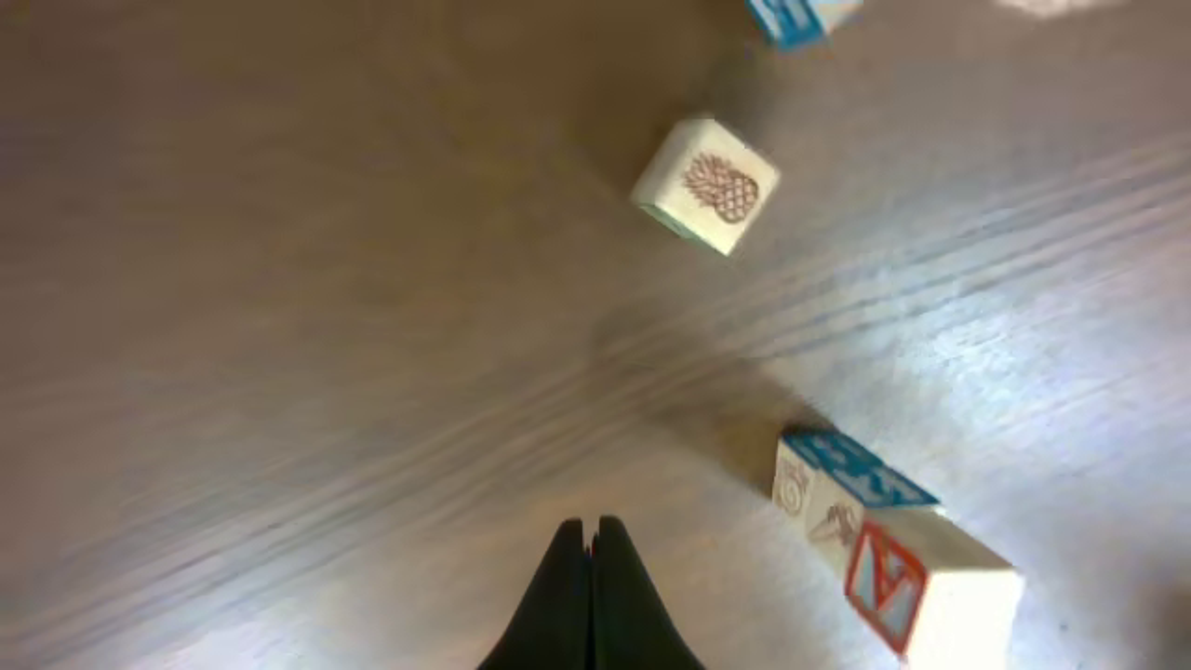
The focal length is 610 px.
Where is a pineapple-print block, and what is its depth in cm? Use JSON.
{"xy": [709, 179], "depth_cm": 18.3}
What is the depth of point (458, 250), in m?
0.204
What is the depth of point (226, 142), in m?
0.183
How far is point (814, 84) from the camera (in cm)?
21.3
